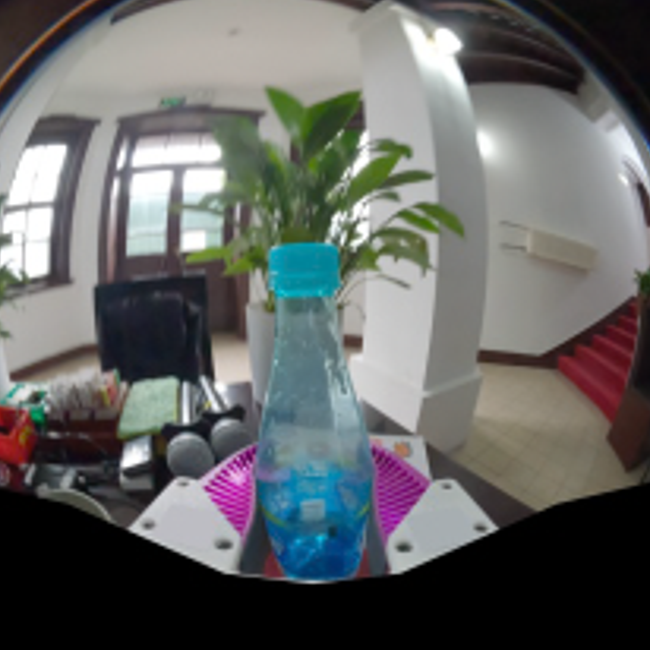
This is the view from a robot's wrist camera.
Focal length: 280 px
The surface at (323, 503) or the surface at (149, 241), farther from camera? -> Measured from the camera, the farther of the surface at (323, 503) and the surface at (149, 241) is the surface at (149, 241).
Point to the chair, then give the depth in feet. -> (156, 329), 2.3 feet
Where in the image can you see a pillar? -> (455, 190)
